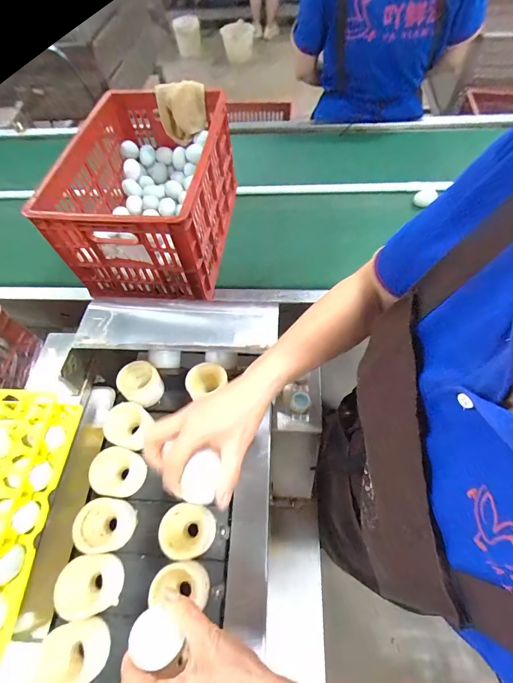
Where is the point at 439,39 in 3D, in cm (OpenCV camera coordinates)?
(49.8, -82.3, 87.4)

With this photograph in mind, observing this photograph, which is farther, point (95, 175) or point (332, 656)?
point (332, 656)

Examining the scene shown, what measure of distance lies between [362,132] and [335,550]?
3.922ft

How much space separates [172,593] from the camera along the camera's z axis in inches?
11.71

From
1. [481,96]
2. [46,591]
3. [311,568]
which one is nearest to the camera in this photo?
[46,591]

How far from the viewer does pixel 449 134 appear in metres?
1.157

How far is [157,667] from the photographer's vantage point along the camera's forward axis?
10.64 inches

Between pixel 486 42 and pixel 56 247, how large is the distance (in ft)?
5.802

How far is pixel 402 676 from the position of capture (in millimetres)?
1064

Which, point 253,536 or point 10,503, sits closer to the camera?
point 10,503

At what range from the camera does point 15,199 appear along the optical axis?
40.01 inches

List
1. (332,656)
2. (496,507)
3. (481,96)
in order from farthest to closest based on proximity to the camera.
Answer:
1. (481,96)
2. (332,656)
3. (496,507)

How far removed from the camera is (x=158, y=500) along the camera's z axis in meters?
0.451

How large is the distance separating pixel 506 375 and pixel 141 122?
40.89 inches

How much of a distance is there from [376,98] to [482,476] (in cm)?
113.1

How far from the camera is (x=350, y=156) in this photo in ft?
3.788

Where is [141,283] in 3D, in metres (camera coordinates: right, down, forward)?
(-0.255, -0.129, 0.713)

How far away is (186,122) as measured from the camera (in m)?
0.848

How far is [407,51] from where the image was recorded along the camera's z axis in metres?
0.862

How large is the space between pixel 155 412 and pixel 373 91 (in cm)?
106.2

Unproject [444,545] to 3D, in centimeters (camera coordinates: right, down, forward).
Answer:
(12.0, 13.0, 20.5)

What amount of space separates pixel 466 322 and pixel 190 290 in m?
0.581

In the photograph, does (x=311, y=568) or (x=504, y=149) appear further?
(x=311, y=568)
